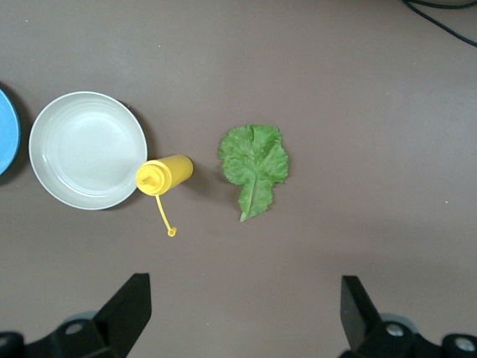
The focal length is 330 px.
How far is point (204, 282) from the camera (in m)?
0.592
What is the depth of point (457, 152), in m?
0.567
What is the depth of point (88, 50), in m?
0.548
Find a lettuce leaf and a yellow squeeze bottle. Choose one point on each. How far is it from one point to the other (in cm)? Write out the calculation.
Lettuce leaf: at (254, 157), depth: about 55.5 cm
Yellow squeeze bottle: at (159, 175), depth: about 42.2 cm
Difference in the image plane: about 12.0 cm
Depth difference = 55.5 - 42.2 = 13.3 cm
Distance = sqrt(difference in the image plane^2 + depth difference^2) = sqrt(12.0^2 + 13.3^2) = 17.9 cm
